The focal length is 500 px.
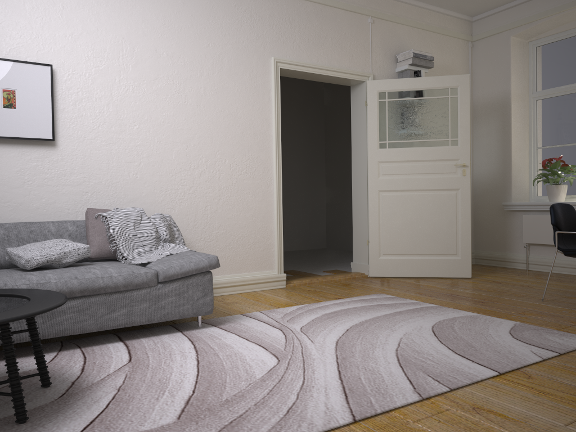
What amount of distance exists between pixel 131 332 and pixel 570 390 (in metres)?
2.55

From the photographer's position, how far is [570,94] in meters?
5.87

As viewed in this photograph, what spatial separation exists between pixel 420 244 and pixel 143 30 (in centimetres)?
343

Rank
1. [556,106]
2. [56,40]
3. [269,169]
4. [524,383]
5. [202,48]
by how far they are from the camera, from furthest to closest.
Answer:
[556,106]
[269,169]
[202,48]
[56,40]
[524,383]

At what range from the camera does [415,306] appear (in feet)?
12.8

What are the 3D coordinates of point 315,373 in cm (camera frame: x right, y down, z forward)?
(4, 76, 243)

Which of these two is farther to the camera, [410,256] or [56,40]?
[410,256]

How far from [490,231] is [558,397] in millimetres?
4489

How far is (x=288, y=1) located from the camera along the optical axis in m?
4.97

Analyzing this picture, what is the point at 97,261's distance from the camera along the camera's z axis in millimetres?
3748

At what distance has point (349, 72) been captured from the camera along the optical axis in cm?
537

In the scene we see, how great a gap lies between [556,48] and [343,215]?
4.25 metres

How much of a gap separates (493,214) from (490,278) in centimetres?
129

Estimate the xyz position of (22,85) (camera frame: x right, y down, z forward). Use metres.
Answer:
(-2.10, -0.96, 3.65)

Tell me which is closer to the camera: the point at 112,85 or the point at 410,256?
the point at 112,85

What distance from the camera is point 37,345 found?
2264 millimetres

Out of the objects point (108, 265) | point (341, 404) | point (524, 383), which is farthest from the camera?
point (108, 265)

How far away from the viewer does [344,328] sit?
3285 mm

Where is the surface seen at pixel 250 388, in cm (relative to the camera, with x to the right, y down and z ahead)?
(-26, 77, 224)

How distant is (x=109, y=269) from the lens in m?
3.09

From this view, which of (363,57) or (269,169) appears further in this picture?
(363,57)

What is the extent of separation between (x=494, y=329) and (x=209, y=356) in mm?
1785

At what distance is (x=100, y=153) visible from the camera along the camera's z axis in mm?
4020
